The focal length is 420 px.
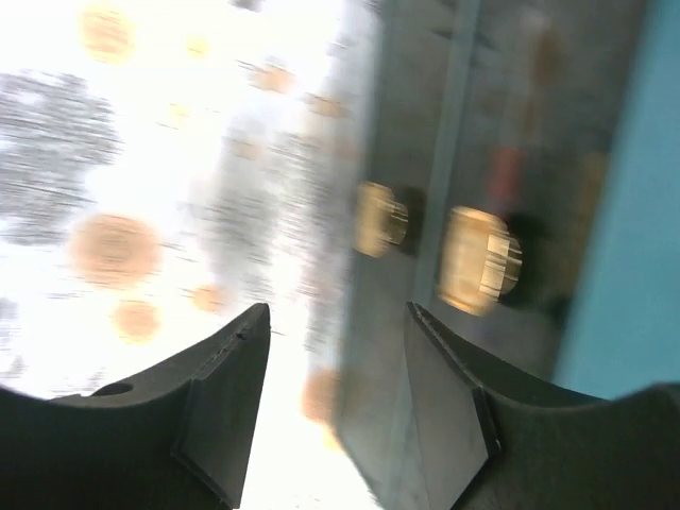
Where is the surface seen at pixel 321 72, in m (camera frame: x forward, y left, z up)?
(0.239, 0.011, 0.107)

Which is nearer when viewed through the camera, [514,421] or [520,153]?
[514,421]

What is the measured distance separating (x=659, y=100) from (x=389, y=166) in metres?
0.139

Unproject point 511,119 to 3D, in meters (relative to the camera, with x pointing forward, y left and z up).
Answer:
(0.159, -0.065, 0.054)

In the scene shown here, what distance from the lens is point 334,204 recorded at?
0.264 metres

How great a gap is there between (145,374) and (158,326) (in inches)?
6.61

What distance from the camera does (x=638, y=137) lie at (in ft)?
0.400

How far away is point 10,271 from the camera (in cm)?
20.1

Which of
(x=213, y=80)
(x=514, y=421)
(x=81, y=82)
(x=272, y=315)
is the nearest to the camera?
(x=514, y=421)

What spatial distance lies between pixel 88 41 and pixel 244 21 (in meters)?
0.075

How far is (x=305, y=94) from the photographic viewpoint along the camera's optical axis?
9.39 inches

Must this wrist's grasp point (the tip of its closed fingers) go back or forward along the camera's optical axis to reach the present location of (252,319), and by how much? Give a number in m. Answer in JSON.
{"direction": "back", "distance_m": 0.026}

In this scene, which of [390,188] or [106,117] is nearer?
[106,117]

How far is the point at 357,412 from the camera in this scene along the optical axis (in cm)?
28.5

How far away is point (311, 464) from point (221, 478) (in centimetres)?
24.8

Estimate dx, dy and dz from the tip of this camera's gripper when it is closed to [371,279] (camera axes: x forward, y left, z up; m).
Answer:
(0.112, -0.021, 0.006)

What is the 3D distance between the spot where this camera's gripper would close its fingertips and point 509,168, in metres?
0.086

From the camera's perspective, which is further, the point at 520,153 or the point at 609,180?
the point at 520,153

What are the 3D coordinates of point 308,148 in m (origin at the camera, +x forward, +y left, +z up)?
(0.248, 0.019, 0.066)

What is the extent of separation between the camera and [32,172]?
195mm

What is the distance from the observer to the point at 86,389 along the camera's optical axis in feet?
0.757

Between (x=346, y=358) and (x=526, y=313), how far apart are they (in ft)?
0.543

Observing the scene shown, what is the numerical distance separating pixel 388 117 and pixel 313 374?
17.7 centimetres

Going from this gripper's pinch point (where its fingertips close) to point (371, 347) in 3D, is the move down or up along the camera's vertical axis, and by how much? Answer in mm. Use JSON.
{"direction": "down", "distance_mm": 37}

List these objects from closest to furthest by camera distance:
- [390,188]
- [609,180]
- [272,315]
[609,180] < [390,188] < [272,315]

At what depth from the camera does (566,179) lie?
5.39 inches

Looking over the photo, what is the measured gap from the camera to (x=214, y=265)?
243 millimetres
